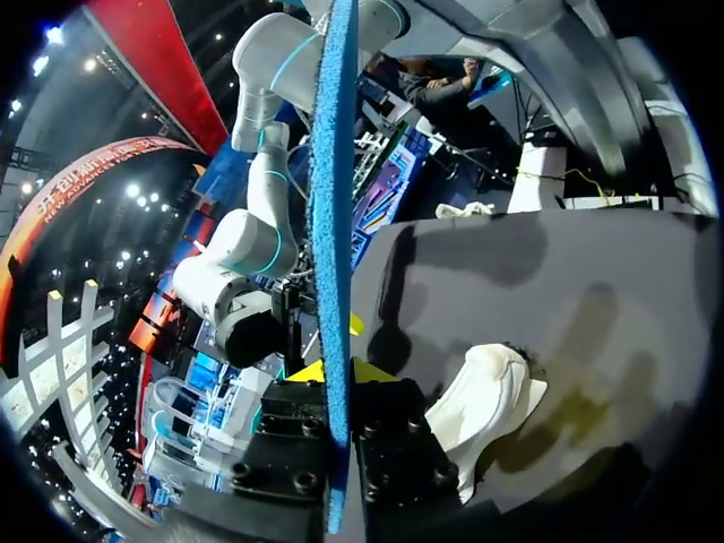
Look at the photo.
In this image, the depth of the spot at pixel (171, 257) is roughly 15.8 ft.
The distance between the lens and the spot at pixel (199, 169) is 14.9 ft.
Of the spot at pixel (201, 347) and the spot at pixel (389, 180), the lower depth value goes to the spot at pixel (389, 180).
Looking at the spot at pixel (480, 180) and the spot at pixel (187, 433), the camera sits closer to the spot at pixel (480, 180).
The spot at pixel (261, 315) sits 0.9 ft from the camera.
